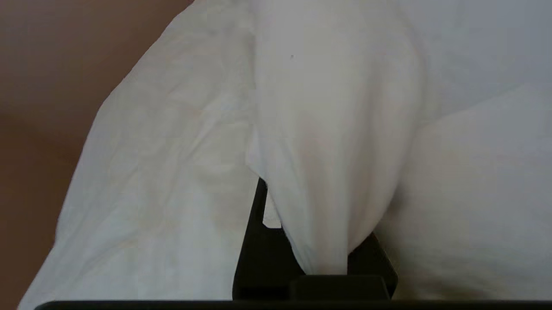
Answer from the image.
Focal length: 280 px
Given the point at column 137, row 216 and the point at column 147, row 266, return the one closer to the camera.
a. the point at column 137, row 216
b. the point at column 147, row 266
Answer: b
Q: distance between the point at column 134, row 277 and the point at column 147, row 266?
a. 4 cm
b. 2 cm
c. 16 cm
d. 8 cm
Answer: a
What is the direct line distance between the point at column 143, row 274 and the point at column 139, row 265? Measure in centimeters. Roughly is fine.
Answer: 3 cm
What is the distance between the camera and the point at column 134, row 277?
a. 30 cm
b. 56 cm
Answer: b
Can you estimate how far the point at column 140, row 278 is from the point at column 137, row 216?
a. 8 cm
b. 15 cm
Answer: b
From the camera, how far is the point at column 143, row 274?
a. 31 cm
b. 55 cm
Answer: b
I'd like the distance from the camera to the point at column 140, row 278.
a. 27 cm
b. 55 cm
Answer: b
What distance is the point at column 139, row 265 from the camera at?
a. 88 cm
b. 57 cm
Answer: b
